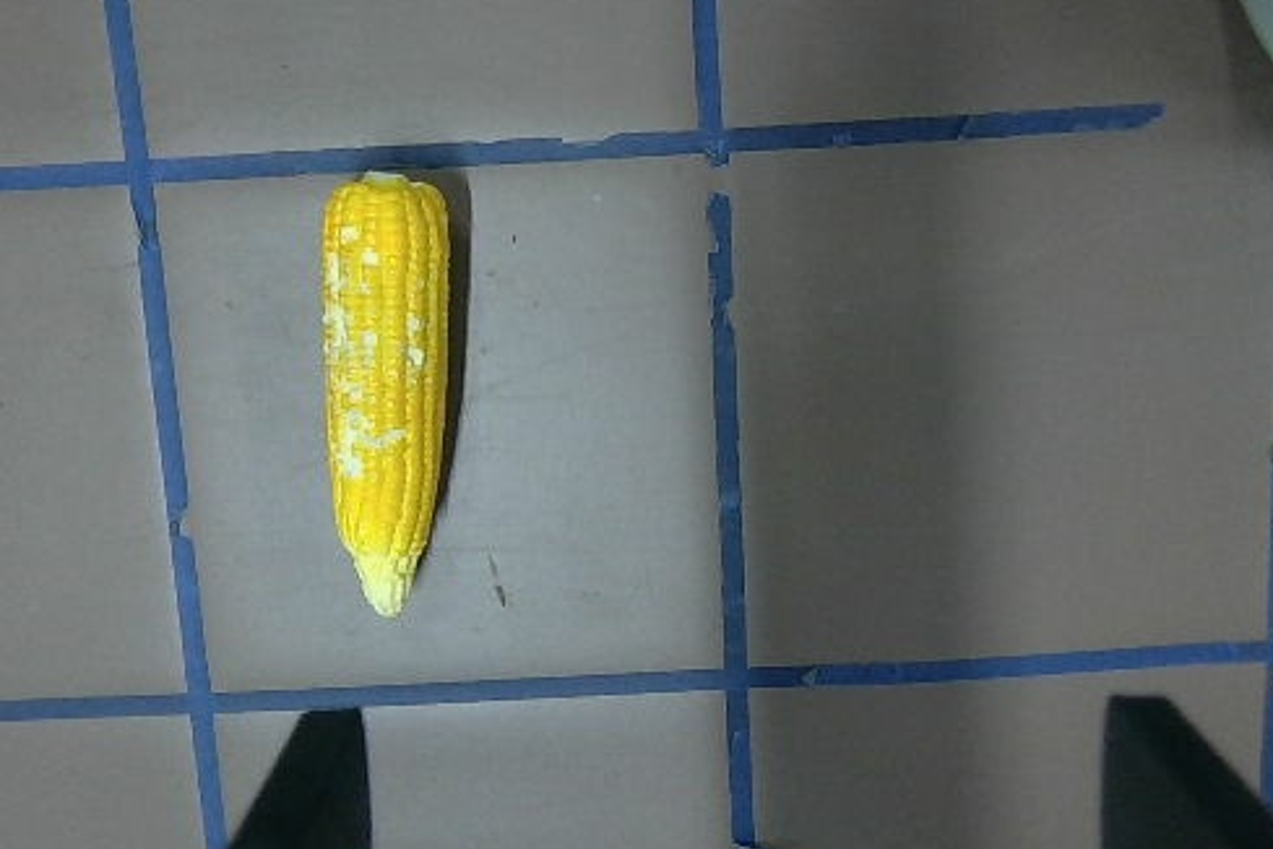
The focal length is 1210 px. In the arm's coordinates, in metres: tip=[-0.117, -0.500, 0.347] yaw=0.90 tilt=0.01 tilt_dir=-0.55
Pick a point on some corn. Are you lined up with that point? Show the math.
Corn: at (383, 222)
Where the gripper would land: (666, 333)
Gap right in the picture ~ -0.107 m
Gap up in the picture ~ 0.051 m
Picture right, in the arm's axes = (cos(yaw), sin(yaw)) = (cos(0.90), sin(0.90)) = (0.622, 0.783)
Picture up, in the arm's axes = (-sin(yaw), cos(yaw)) = (-0.783, 0.622)
Move = gap right * picture right + gap up * picture up = -0.107 * (0.622, 0.783) + 0.051 * (-0.783, 0.622) = (-0.106, -0.052) m
Target = tip + move = (-0.117, -0.500) + (-0.106, -0.052) = (-0.223, -0.552) m
Distance to move = sqrt((-0.106)**2 + (-0.052)**2) = 0.118 m
Lined up (within 0.02 m)? 0.118 >= 0.02, so no
